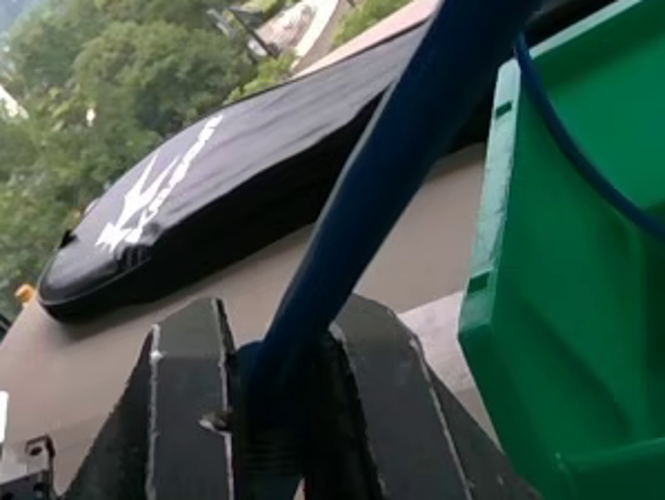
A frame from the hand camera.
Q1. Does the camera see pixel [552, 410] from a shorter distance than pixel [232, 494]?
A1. No.

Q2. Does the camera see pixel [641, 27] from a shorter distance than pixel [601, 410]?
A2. No.

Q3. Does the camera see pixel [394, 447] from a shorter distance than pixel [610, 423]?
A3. Yes.

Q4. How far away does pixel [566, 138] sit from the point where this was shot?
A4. 31.6 centimetres.

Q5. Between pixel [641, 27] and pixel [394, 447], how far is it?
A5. 29.8 centimetres.

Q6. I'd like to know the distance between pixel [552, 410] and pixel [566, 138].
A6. 10.8 centimetres.

